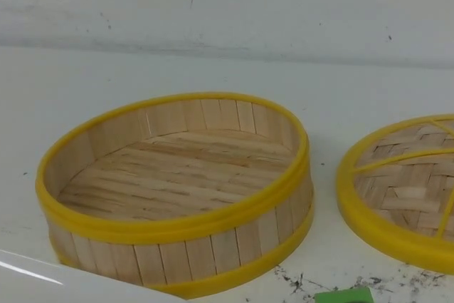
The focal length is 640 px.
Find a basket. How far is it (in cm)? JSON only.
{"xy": [174, 185], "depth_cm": 55.0}
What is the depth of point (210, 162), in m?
0.576
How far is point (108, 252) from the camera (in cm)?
45.2
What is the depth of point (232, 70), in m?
0.836
